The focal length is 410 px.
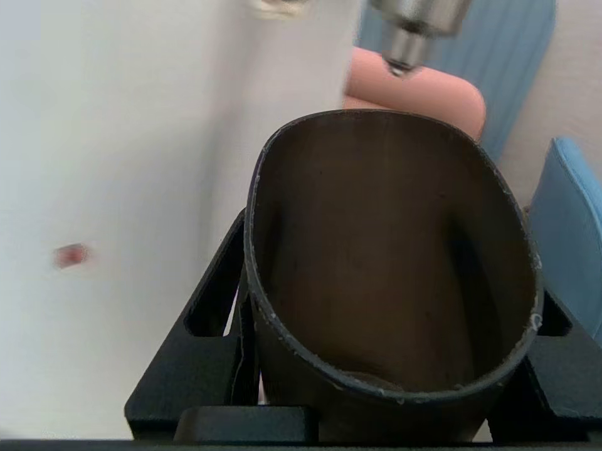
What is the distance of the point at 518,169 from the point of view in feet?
3.432

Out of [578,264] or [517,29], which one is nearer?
[578,264]

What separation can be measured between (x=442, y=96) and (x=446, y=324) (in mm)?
980

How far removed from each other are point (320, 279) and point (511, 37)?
1006 millimetres

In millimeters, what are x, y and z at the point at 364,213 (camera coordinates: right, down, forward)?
(22, -4, 138)

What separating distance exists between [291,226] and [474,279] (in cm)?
5.7

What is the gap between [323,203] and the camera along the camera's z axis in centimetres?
13.4

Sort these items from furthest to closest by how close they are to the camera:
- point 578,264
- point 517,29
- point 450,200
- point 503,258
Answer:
point 517,29
point 578,264
point 450,200
point 503,258

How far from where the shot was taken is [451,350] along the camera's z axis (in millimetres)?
126

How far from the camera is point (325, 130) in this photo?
0.120 m

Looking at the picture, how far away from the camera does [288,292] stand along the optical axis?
147mm

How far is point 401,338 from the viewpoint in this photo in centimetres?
15.3

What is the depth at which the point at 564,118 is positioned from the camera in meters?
0.949

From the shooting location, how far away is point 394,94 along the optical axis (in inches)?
40.92

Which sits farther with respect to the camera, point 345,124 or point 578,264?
point 578,264

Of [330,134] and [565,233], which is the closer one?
[330,134]

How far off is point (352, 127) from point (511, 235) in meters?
0.055

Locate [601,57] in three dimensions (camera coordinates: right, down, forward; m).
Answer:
(0.670, -0.375, 0.867)

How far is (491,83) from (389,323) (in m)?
1.001

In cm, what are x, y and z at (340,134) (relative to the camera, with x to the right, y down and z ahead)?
(1.2, -2.7, 12.3)

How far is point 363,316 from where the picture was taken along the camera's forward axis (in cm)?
15.8

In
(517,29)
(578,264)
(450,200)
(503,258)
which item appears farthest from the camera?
(517,29)

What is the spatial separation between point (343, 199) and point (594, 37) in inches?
40.96
